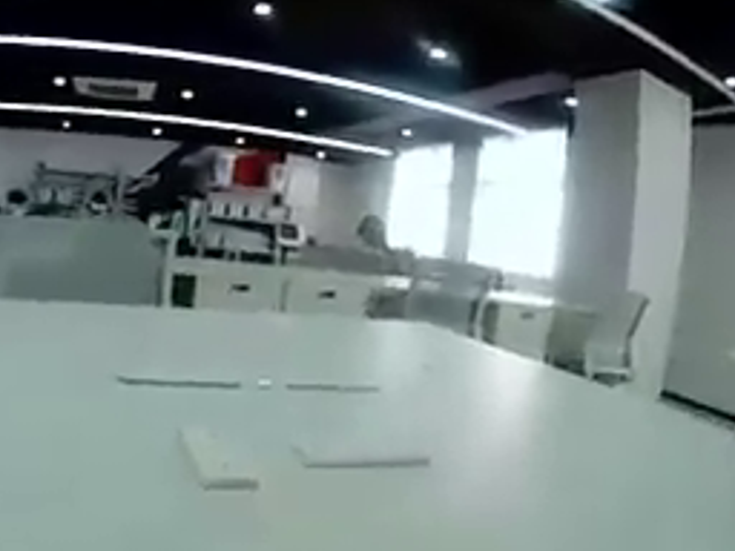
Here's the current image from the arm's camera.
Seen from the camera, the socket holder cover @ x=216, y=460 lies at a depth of 408 millimeters.
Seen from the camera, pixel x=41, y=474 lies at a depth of 326 millimeters.
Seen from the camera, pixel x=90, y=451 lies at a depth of 381 millimeters.
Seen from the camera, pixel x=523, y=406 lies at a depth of 731 millimeters.
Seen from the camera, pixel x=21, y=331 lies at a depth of 746 millimeters.
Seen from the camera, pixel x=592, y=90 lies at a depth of 4559 millimeters.
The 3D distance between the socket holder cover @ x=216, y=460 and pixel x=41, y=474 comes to 127 millimeters.
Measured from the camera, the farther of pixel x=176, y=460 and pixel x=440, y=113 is pixel x=440, y=113.
